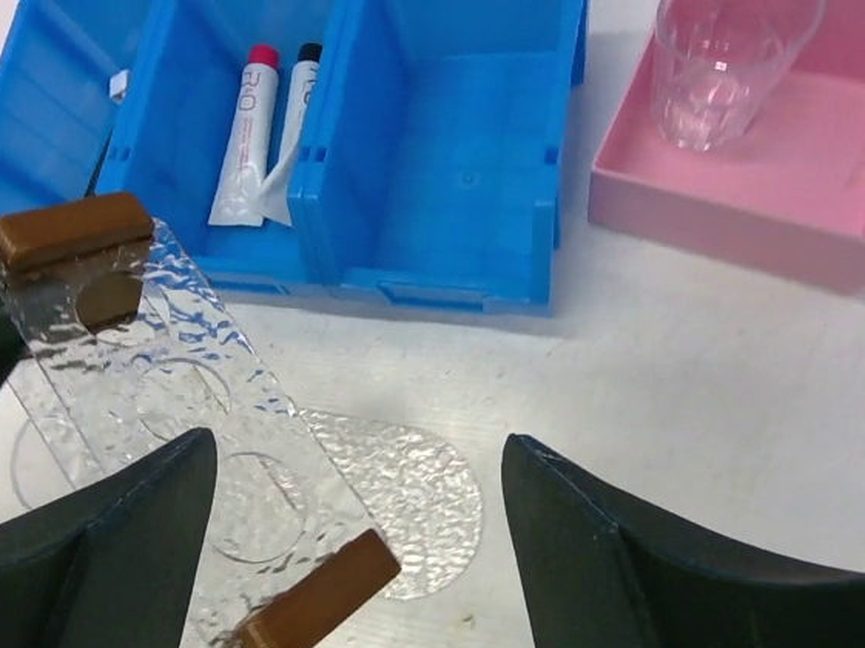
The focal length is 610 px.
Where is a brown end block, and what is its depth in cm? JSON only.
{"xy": [281, 633], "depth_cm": 18.8}
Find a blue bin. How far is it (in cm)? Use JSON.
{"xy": [424, 189], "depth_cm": 47.3}
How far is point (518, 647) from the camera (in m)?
0.381
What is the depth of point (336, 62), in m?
0.391
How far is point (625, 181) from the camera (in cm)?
35.9
